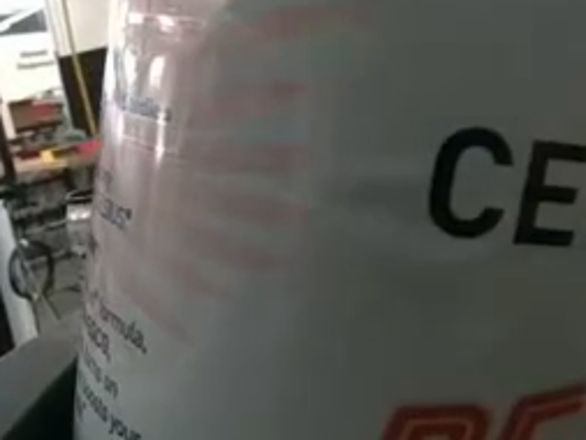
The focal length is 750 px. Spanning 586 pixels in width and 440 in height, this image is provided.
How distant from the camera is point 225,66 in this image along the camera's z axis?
0.189 ft

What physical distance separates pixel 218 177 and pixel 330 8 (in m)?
0.015

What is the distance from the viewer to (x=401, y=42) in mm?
53

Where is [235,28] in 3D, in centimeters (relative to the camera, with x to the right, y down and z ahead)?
(-0.5, -1.5, 5.7)

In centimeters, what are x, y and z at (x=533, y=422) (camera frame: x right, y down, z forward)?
(1.9, 1.6, 6.1)

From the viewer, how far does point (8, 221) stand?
3.404 metres

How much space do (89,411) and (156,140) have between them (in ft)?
0.092

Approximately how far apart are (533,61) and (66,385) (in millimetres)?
57

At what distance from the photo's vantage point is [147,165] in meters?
0.063

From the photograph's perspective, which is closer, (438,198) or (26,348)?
(438,198)

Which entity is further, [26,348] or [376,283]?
[26,348]

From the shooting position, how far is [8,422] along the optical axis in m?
0.068

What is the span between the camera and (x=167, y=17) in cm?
6.1

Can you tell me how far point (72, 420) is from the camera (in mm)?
80

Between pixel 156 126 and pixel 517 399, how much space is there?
0.119ft

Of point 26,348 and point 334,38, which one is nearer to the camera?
point 334,38

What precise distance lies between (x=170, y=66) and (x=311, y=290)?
2.2 cm

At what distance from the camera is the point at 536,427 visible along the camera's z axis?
0.201 ft

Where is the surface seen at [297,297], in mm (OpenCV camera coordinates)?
(0, 6, 57)

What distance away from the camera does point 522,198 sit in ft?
0.185
